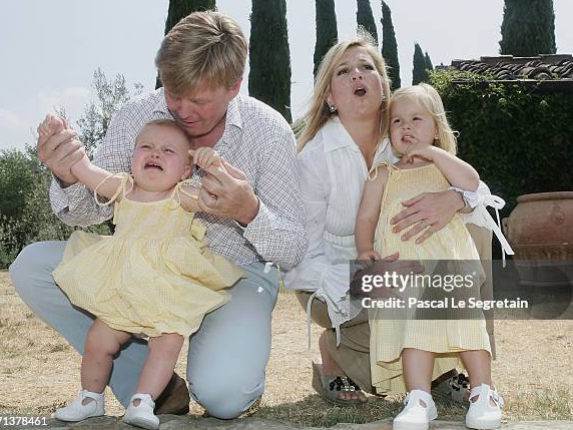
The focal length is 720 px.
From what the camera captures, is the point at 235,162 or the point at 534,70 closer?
the point at 235,162

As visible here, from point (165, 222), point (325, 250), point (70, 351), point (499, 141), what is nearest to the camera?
point (165, 222)

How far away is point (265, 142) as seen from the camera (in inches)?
114

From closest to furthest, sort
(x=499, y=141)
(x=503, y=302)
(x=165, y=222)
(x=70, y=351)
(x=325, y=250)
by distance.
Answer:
(x=165, y=222) < (x=325, y=250) < (x=70, y=351) < (x=503, y=302) < (x=499, y=141)

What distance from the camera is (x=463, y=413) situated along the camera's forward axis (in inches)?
115

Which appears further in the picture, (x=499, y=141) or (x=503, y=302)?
(x=499, y=141)

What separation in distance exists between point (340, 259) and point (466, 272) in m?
0.62

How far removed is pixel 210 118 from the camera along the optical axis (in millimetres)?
2752

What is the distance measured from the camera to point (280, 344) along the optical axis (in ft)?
16.1

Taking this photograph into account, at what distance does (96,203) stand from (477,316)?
4.96ft

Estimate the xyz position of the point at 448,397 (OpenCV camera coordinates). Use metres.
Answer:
(0.70, 0.78, 3.11)

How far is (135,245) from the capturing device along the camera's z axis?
101 inches

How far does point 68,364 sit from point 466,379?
2.48 meters

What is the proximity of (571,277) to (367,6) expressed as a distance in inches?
666

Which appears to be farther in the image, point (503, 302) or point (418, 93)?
point (503, 302)

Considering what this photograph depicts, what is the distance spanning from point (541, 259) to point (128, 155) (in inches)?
214

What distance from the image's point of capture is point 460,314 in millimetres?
2600

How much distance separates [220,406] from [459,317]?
0.91 metres

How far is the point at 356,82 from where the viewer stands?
3.16 meters

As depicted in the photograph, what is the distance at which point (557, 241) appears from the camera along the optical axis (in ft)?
23.5

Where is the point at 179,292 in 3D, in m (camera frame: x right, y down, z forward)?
(-0.37, 0.27, 2.53)

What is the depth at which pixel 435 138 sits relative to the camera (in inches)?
121

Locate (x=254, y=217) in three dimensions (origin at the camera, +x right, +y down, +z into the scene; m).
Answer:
(-0.11, 0.01, 2.60)
